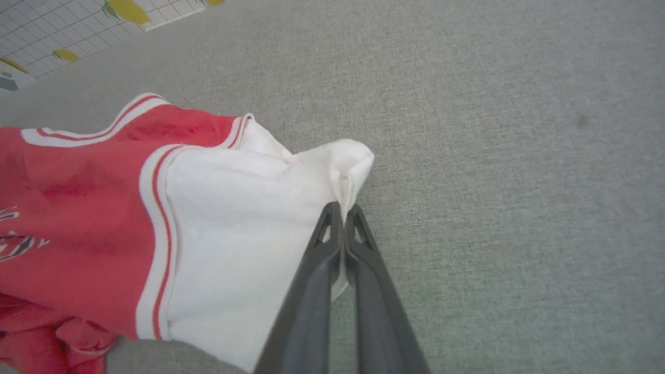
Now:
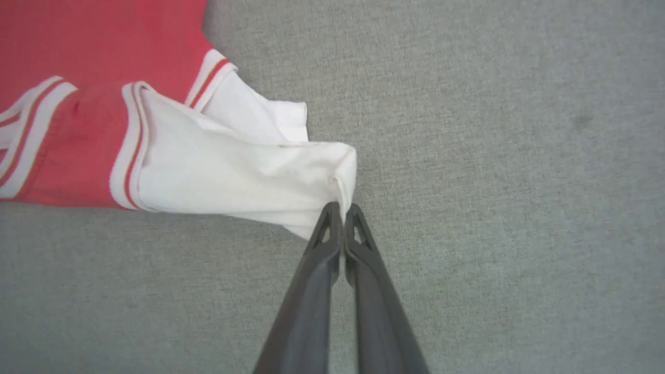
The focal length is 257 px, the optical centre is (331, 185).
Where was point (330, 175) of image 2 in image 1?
moved
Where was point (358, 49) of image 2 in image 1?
[457, 212]
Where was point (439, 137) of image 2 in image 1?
[575, 336]
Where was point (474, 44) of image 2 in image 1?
[602, 211]
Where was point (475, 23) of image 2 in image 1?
[598, 184]
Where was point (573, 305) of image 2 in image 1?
out of view
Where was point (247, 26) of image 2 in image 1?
hidden
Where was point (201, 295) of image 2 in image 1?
out of view
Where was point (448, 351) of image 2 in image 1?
out of view
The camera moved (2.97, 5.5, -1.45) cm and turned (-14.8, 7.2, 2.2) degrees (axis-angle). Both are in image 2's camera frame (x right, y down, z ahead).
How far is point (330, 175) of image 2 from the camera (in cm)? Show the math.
Match in image 1: it moved, so can't triangulate
Depth ≈ 11.0 cm
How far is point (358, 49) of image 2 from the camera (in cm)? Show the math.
Match in image 1: (457, 212)
Lens distortion: small
With the camera's turn undone = (457, 212) rotated by (14.8, -7.2, -2.2) degrees = (419, 141)
Shift in y = 141 − 49 = 92 px
Pixels from centre = 141 − 185 = -44 px
Depth = (focal length × move down − pixels from centre × move ahead) / shift = (257 × 5.5 − (-44) × (-1.45)) / 92 = (1413.5 − 63.8) / 92 = 1349.7 / 92 = 14.7 cm
